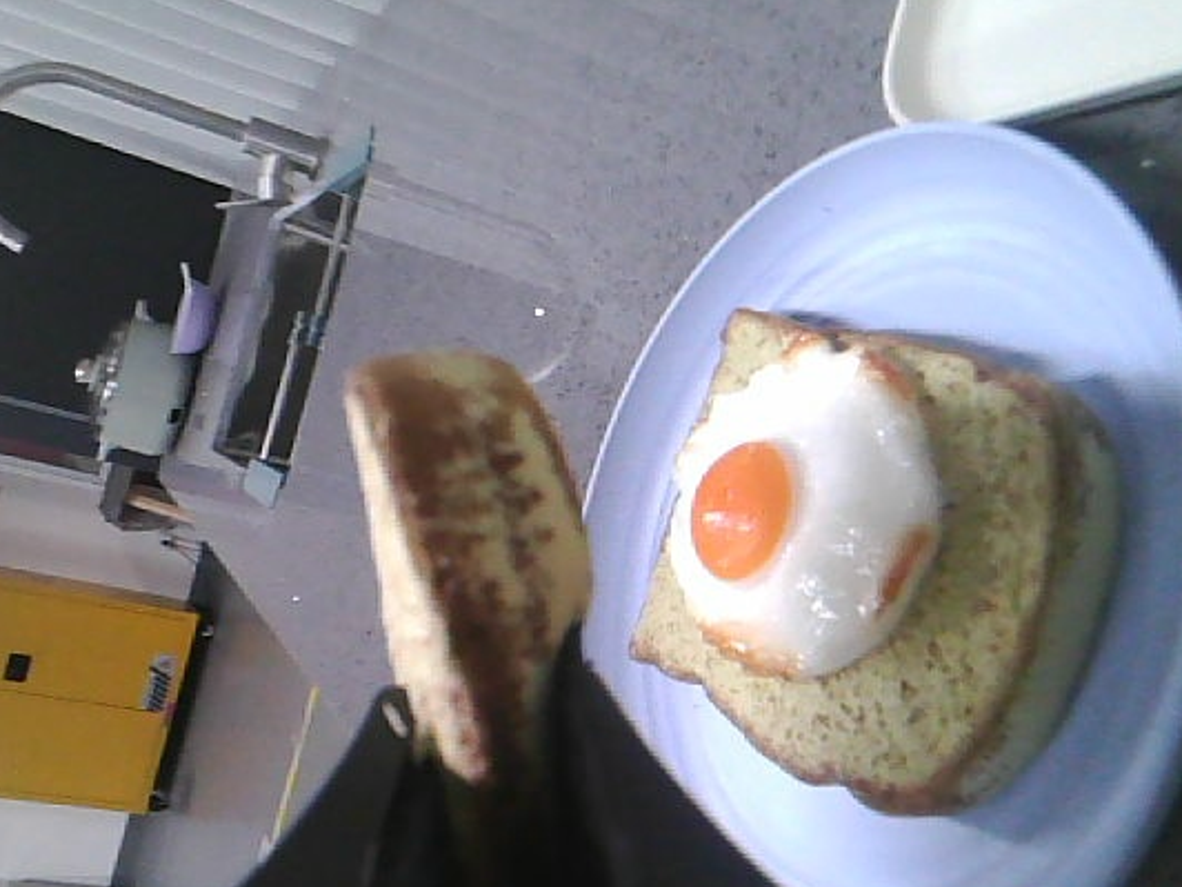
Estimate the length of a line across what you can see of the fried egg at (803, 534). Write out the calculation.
Real size ~ 8.7 cm
Edge pixels: (790, 676), (823, 338)
Size in pixels = sqrt((823 - 790)**2 + (676 - 338)**2) = 340 px
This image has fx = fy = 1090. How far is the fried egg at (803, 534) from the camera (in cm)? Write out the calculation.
Depth = focal length * real size / size in pixels = 1090 * 8.7 / 340 = 27.9 cm
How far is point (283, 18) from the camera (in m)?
1.268
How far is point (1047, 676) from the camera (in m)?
0.217
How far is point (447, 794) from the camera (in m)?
0.097
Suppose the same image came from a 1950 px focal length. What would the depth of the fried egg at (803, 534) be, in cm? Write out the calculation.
Depth = focal length * real size / size in pixels = 1950 * 8.7 / 340 = 49.9 cm
